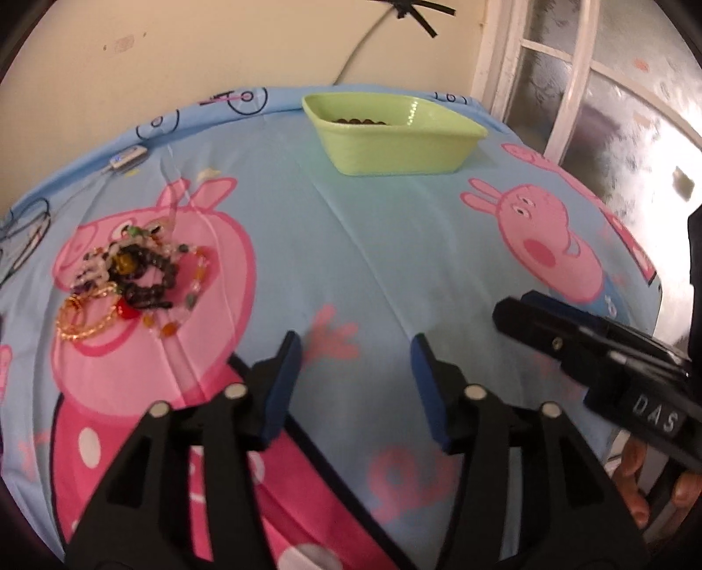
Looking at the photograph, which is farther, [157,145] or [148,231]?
[157,145]

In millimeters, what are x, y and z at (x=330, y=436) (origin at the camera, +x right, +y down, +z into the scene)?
(-10, 65, 97)

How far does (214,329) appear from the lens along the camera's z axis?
0.124 m

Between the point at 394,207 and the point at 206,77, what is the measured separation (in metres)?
0.399

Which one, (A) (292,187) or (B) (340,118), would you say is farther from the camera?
(B) (340,118)

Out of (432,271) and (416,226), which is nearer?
(432,271)

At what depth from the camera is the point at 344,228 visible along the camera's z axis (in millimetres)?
181

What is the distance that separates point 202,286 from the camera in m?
0.140

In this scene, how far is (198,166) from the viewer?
243 mm

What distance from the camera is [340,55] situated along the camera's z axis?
0.370m

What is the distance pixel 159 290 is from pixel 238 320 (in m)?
0.055

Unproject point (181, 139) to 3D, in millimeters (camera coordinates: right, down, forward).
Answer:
(-262, -211, 309)

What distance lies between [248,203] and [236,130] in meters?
0.216

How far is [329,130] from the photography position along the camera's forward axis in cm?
18.6

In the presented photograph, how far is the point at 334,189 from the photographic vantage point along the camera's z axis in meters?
0.214

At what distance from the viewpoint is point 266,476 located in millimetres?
82

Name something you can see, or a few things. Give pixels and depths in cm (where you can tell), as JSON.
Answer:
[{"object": "window", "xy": [592, 88]}, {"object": "blue cartoon-pig sheet", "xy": [373, 245], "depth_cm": 17.3}, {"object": "light green basket", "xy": [395, 136], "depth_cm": 19.3}]

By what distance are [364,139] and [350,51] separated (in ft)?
1.174
